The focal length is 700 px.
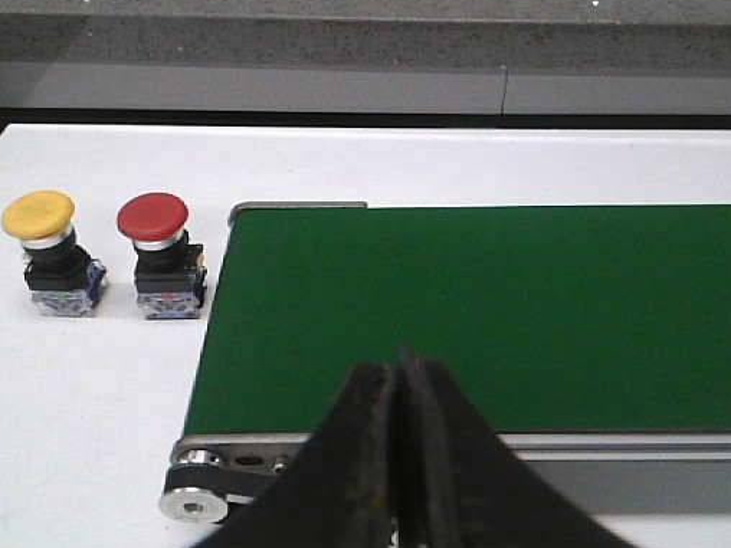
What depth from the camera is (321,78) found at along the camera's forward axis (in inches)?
22.24

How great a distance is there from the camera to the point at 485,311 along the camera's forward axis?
0.350 metres

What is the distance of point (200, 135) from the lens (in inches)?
23.09

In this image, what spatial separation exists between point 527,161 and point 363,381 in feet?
1.556

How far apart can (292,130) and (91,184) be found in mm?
162

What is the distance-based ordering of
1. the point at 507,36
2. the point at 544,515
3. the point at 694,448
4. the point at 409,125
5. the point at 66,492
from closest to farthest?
1. the point at 544,515
2. the point at 694,448
3. the point at 66,492
4. the point at 507,36
5. the point at 409,125

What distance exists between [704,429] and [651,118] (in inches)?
13.95

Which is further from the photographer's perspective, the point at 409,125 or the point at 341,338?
the point at 409,125

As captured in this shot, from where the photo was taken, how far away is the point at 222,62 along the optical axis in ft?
1.833

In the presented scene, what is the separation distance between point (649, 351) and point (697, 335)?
2.7cm

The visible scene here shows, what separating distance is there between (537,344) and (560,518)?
271mm

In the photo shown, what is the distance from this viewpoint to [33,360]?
42.4 centimetres

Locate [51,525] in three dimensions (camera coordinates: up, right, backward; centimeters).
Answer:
(-12.0, -15.0, -35.2)

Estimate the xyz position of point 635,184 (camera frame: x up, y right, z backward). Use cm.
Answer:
(6.8, 20.5, -52.8)

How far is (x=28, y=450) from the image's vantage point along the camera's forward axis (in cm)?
38.1

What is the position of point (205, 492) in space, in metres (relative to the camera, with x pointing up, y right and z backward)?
(-0.087, -0.064, -0.290)

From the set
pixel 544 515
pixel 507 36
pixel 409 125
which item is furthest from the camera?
pixel 409 125

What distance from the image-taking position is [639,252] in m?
0.376

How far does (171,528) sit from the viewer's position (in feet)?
1.147

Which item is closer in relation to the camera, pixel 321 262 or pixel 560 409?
pixel 560 409

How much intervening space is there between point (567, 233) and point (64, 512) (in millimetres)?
295

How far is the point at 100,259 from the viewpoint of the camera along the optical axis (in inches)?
19.09
